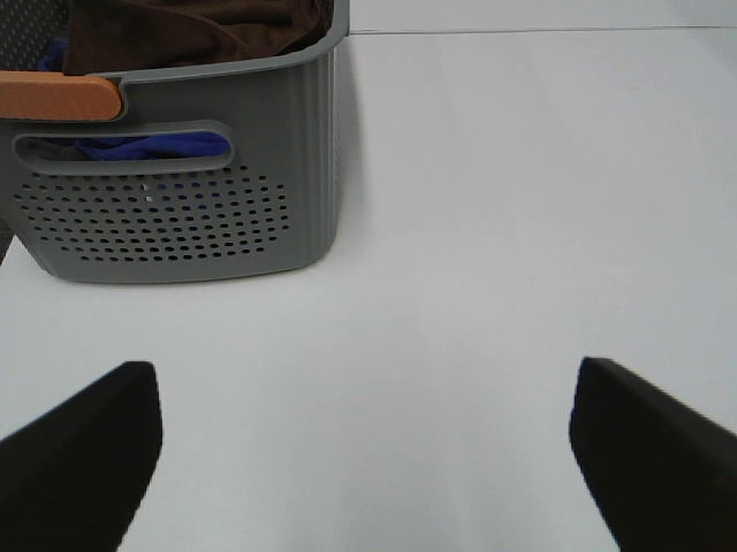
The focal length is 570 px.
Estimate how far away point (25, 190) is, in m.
0.35
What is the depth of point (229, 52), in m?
0.45
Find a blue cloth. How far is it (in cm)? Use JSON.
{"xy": [149, 147], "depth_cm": 34.9}
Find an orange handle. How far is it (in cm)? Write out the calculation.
Location: (57, 98)
Opposite edges: (60, 121), (61, 72)
Span in pixels = √((61 − 60)² + (121 − 72)²) = 49 px
Actual span ≈ 2.6 cm
Depth = focal length × actual span / span in pixels = 570 × 2.6 / 49 = 30.2 cm
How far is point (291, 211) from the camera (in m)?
0.40
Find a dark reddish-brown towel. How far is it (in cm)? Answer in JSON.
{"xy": [196, 24], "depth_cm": 44.7}
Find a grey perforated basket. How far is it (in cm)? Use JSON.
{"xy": [173, 206], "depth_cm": 37.1}
